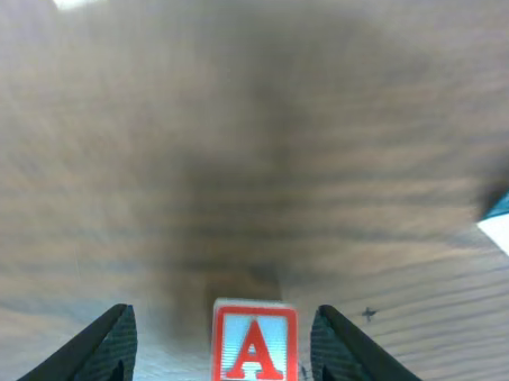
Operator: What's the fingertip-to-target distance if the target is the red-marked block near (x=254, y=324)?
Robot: Looks like 1.5 in.
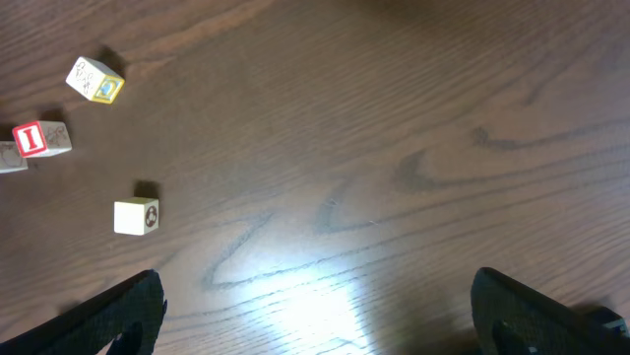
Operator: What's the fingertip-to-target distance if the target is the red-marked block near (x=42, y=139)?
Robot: Looks like 13.5 in.
